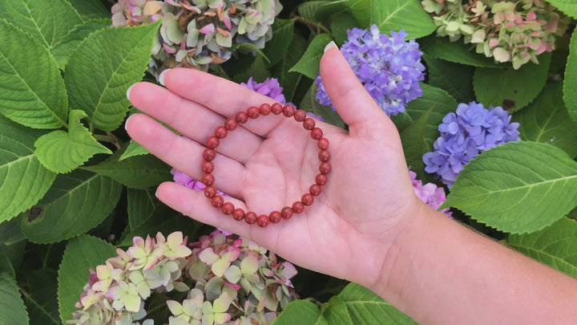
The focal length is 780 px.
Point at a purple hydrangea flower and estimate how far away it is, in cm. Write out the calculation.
Location: (382, 67)
Opposite edges: (340, 50), (421, 89)
Size in the image = √((421 − 340)² + (89 − 50)²) = 90 px
Real size ≈ 5.6 cm
Distance from the camera = focal length × real size / size in the image = 780 × 5.6 / 90 = 48.5 cm
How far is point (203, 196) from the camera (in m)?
0.458
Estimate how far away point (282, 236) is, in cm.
45.5
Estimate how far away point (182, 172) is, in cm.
47.4
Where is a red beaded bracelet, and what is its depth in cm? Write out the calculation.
Location: (242, 120)
Opposite edges: (205, 192), (322, 136)
Size in the image = √((322 − 205)² + (192 − 136)²) = 130 px
Real size ≈ 7.6 cm
Distance from the camera = focal length × real size / size in the image = 780 × 7.6 / 130 = 45.6 cm
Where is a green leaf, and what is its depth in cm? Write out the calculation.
Location: (108, 72)
Opposite edges: (89, 127), (135, 26)
Size in the image = √((135 − 89)² + (127 − 26)²) = 111 px
Real size ≈ 6.5 cm
Distance from the camera = focal length × real size / size in the image = 780 × 6.5 / 111 = 45.7 cm
